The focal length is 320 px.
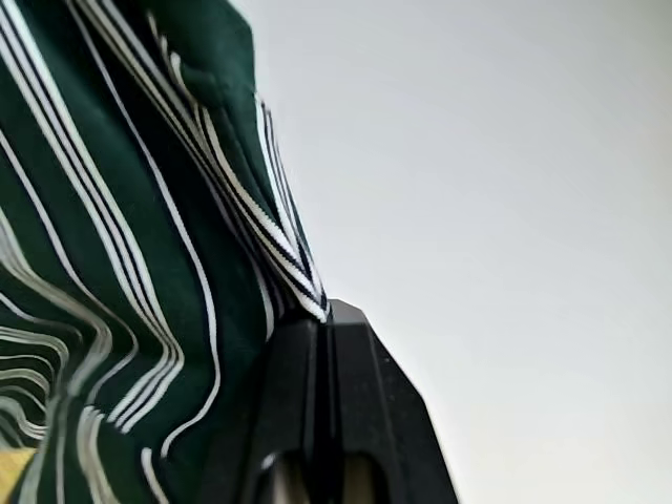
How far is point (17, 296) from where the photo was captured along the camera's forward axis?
115 mm

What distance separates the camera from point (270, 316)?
0.091 m

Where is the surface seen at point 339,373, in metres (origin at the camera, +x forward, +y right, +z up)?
(0.063, 0.001, -0.021)

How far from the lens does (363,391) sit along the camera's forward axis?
0.061 m

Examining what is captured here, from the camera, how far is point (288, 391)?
0.061m

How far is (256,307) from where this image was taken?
0.093 metres

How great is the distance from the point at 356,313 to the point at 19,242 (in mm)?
119

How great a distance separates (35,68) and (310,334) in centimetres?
12.1

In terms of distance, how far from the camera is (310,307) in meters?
0.079

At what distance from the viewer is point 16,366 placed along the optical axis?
0.411 feet

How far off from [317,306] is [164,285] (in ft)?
0.169

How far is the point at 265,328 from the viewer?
9.4 cm

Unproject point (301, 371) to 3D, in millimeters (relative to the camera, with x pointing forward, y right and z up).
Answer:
(65, -7, -21)

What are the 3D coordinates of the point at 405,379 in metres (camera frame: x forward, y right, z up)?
(0.066, 0.014, -0.023)

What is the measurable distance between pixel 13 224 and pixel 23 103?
0.040 meters

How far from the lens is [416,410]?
0.061m
